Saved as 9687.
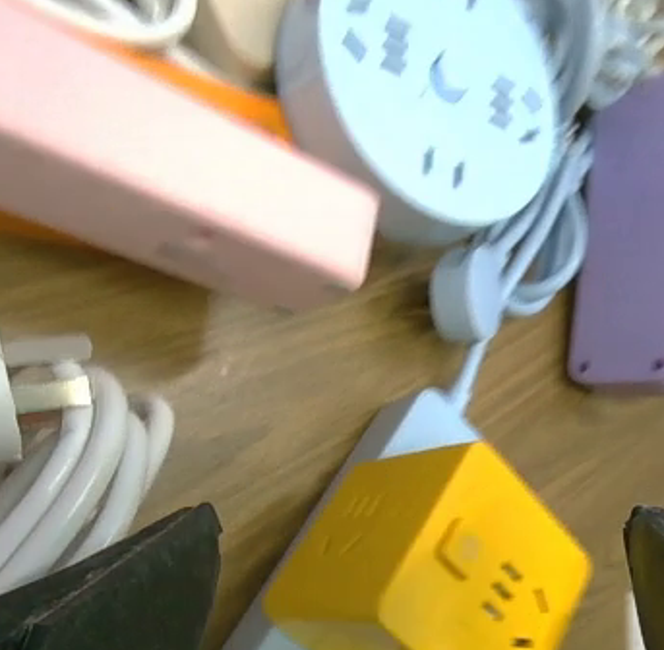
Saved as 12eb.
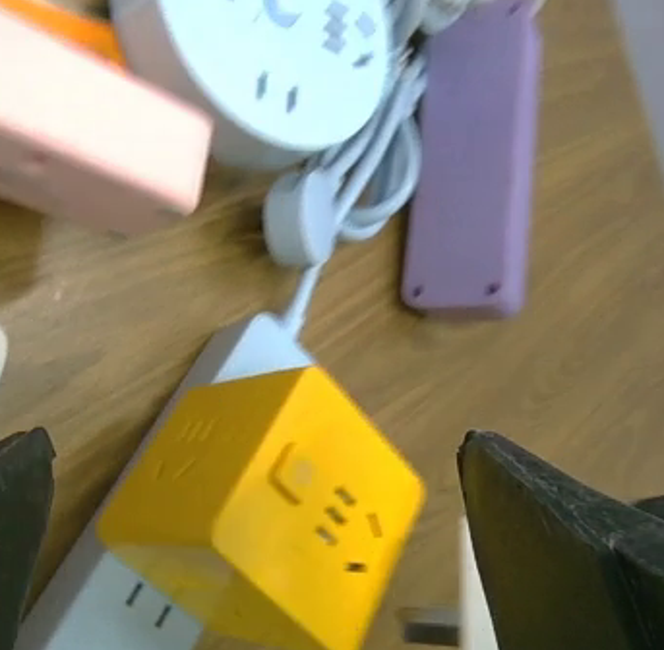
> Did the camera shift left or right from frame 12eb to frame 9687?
left
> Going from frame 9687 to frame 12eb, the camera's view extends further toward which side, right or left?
right
